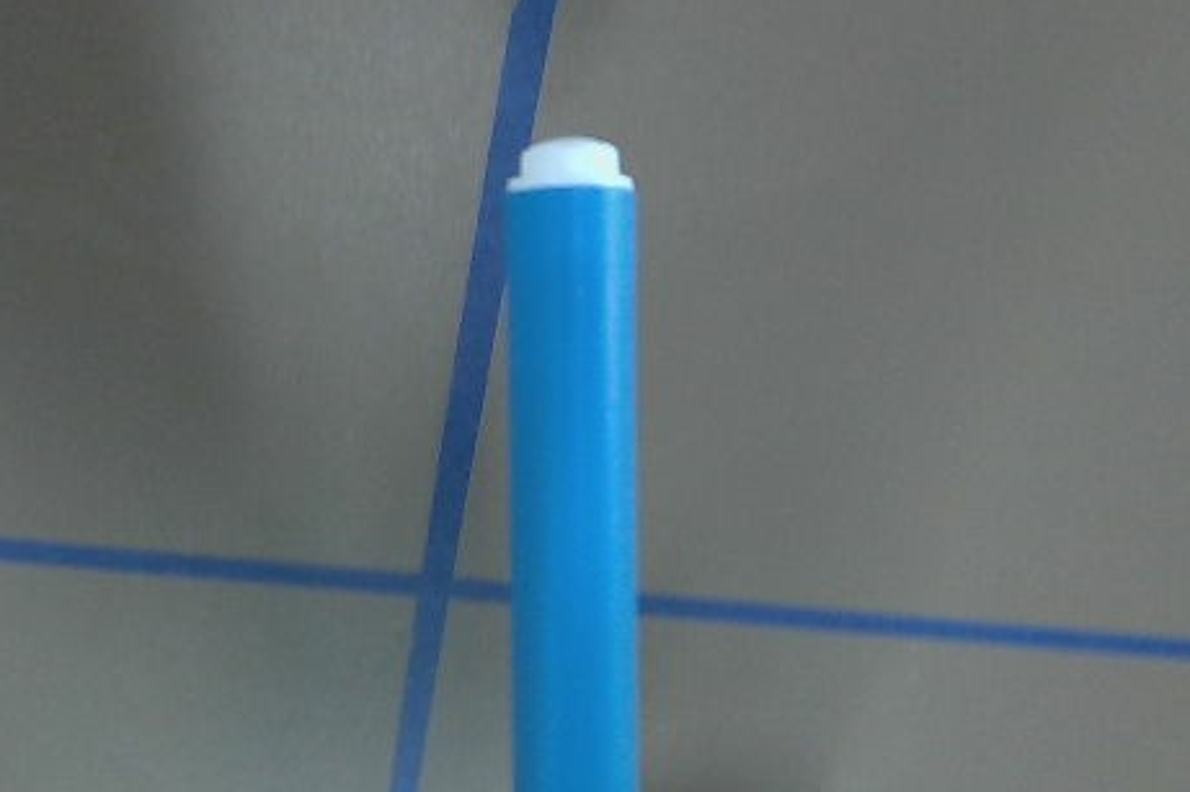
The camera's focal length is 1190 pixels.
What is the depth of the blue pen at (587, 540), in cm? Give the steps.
True size ~ 1.4 cm
Opposite edges: (512, 541), (634, 540)
Apparent size = sqrt((634 - 512)**2 + (541 - 540)**2) = 122 px
Distance = focal length * true size / apparent size = 1190 * 1.4 / 122 = 13.7 cm
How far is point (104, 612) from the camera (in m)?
0.374
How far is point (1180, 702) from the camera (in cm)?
40.8
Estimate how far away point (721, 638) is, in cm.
38.7
